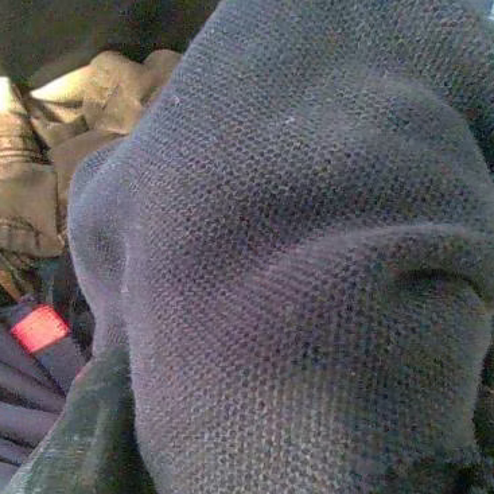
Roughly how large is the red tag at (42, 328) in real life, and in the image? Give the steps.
Physical span ≈ 1.9 cm
Opposite edges: (21, 345), (58, 316)
Span in the image = √((58 - 21)² + (345 - 316)²) = 47 px
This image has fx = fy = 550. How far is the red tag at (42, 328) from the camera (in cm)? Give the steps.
Depth = focal length × physical span / span in the image = 550 × 1.9 / 47 = 22.2 cm
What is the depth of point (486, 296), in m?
0.07
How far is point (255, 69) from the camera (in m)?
0.07
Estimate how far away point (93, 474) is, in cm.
6.3
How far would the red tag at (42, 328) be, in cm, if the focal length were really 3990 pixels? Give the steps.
Depth = focal length × physical span / span in the image = 3990 × 1.9 / 47 = 161.3 cm
